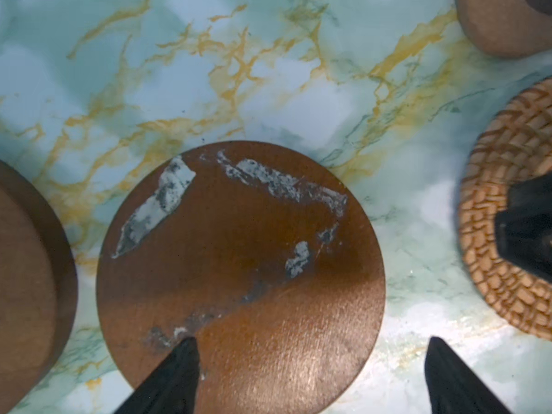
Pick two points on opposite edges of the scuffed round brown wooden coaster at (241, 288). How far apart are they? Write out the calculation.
Real size ≈ 10.8 cm
Opposite edges: (121, 205), (363, 367)
Size in pixels = √((363 - 121)² + (367 - 205)²) = 291 px
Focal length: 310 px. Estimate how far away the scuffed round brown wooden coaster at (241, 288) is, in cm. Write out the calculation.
Distance from the camera = focal length · real size / size in pixels = 310 · 10.8 / 291 = 11.5 cm
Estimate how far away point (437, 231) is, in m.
0.131
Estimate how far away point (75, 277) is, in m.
0.125
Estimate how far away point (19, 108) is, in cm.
11.9
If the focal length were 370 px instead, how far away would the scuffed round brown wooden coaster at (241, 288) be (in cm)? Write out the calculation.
Distance from the camera = focal length · real size / size in pixels = 370 · 10.8 / 291 = 13.7 cm
